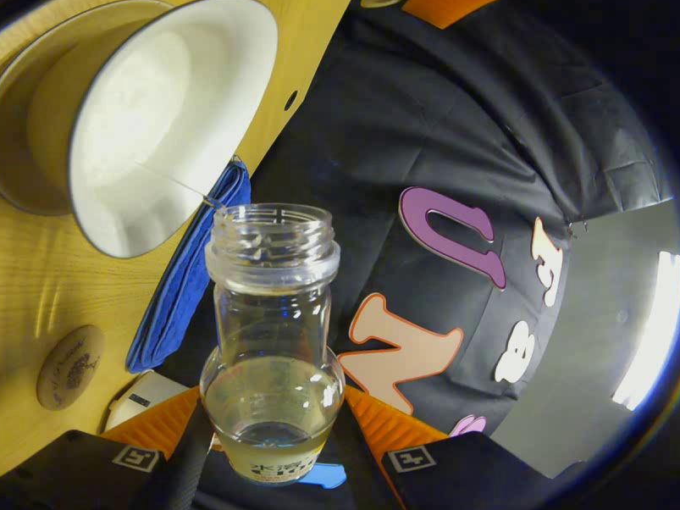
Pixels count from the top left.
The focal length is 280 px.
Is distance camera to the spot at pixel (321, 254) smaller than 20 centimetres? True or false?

True

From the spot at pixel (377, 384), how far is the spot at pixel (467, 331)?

About 30.1 centimetres apart.

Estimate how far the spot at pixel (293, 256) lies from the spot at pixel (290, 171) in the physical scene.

It comes to 59.6 centimetres.

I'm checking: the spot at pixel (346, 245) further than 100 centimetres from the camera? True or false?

False

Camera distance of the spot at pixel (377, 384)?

I'd say 54.9 centimetres.

